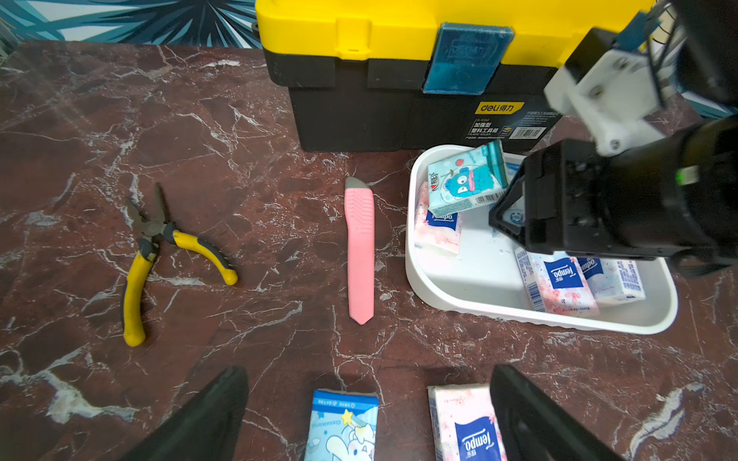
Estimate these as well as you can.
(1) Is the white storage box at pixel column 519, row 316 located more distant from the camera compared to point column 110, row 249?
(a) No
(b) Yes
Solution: (a)
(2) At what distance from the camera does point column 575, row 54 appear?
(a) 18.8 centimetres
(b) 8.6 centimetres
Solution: (a)
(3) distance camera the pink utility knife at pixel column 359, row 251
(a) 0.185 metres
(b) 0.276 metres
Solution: (b)
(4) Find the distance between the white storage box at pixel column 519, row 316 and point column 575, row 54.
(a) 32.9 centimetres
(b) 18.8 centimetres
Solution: (b)
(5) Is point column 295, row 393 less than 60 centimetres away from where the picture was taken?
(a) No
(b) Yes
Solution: (b)
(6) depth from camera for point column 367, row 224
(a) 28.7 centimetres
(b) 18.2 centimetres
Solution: (a)
